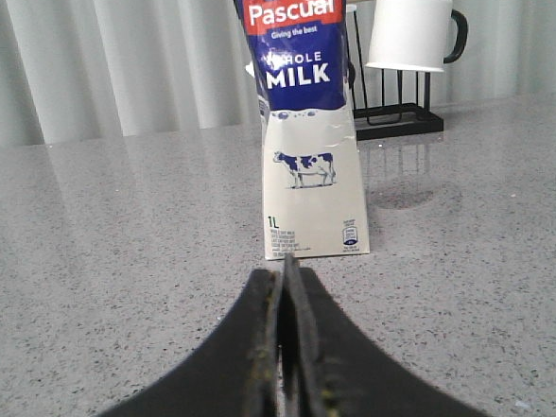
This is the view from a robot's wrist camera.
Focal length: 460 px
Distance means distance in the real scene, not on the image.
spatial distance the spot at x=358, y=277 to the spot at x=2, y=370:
211mm
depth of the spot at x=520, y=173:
437mm
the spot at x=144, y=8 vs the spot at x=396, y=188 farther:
The spot at x=144, y=8
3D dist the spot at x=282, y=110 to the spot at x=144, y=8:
544mm
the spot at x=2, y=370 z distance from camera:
258mm
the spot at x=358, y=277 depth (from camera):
302mm
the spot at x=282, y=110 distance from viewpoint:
274mm
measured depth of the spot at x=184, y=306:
295mm
